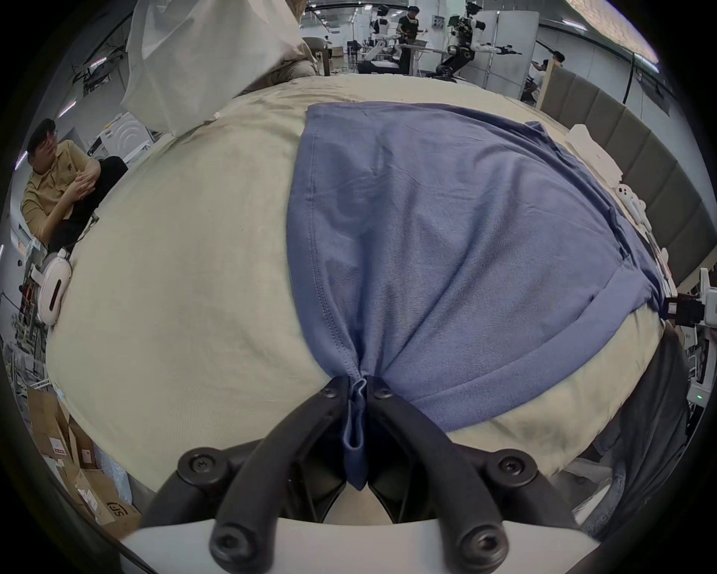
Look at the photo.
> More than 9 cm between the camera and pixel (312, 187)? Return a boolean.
True
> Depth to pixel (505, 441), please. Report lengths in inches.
3.1 in.
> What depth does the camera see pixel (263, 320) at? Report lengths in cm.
11.7 cm.
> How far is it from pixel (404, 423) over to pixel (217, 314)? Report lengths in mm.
126 mm.
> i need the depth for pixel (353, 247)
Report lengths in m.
0.137 m.
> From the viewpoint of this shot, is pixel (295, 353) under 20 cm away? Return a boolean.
True
